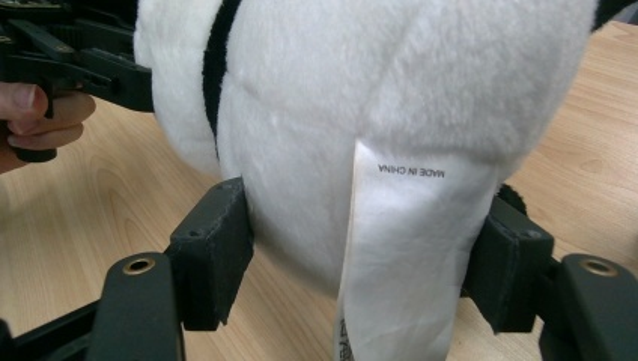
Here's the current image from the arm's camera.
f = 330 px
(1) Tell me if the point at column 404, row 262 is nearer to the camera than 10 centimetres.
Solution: Yes
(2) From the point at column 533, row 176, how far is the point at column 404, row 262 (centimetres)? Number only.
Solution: 21.6
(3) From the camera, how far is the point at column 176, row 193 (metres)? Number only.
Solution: 0.297
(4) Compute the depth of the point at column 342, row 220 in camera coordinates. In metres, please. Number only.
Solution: 0.088
